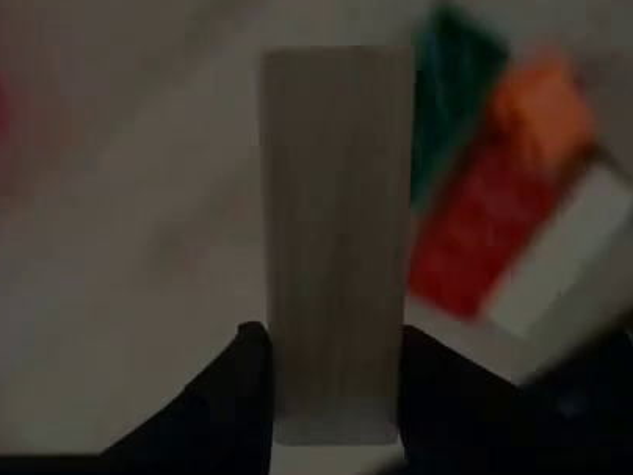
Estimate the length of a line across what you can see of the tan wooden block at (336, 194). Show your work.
Actual span ≈ 7.2 cm
Edges: (336, 47), (336, 445)
Span in pixels = 445 − 47 = 398 px
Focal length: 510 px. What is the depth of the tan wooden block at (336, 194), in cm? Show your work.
Depth = focal length × actual span / span in pixels = 510 × 7.2 / 398 = 9.2 cm
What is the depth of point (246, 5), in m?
0.20
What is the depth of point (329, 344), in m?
0.09
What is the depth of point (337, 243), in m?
0.09
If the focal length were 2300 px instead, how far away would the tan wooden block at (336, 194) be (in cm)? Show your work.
Depth = focal length × actual span / span in pixels = 2300 × 7.2 / 398 = 41.6 cm
